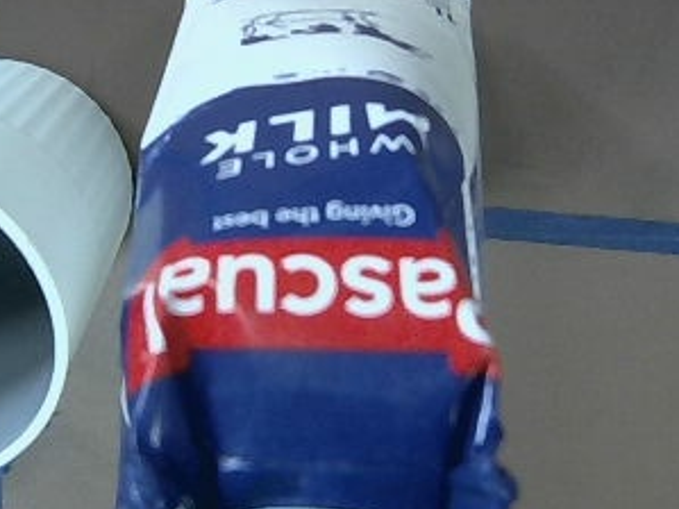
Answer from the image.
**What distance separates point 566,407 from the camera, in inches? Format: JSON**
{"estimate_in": 13.4}

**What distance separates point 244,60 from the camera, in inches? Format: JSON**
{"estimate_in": 7.7}

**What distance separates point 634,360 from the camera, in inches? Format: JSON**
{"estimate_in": 13.2}

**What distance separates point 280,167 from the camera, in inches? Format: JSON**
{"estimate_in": 6.0}

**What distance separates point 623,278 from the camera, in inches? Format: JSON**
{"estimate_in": 12.7}

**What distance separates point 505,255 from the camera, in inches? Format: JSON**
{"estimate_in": 12.6}

